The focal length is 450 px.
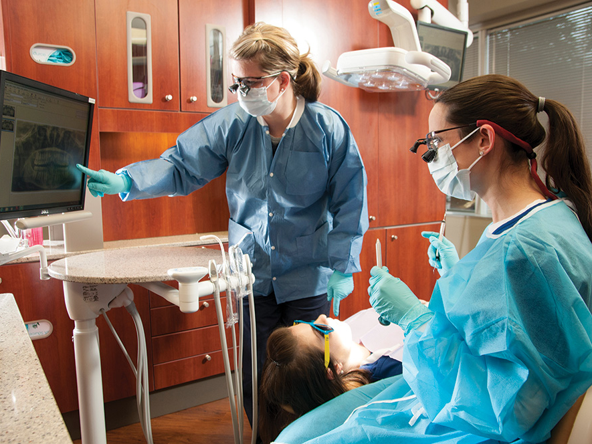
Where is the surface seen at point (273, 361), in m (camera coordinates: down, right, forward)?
(0.44, -0.07, 1.42)

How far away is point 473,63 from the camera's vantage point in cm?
437

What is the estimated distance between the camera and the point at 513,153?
107 cm

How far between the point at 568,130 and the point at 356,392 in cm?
92

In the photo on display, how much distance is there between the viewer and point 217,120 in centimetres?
176

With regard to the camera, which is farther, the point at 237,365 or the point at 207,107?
the point at 207,107

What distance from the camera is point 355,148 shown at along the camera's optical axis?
177cm

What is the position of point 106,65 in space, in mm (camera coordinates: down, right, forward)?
(-732, -890, 2071)

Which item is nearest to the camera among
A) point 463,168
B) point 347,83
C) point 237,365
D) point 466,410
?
point 466,410

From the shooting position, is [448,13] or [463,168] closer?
[463,168]

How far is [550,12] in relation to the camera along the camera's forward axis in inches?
149

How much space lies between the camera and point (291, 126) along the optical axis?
1718 mm

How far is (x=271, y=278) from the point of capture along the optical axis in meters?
1.76

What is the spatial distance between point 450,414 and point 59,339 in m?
1.71

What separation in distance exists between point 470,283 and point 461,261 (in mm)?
119

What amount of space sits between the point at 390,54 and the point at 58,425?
7.50ft

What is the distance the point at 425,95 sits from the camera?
3.11 metres

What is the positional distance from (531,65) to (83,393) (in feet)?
14.0

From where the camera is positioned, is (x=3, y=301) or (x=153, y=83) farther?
(x=153, y=83)

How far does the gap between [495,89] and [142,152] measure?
184cm

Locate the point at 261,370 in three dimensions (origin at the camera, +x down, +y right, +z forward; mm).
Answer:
(603, -139, 1802)

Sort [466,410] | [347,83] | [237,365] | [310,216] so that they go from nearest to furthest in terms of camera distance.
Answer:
[466,410], [237,365], [310,216], [347,83]

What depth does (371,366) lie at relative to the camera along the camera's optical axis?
1567 mm
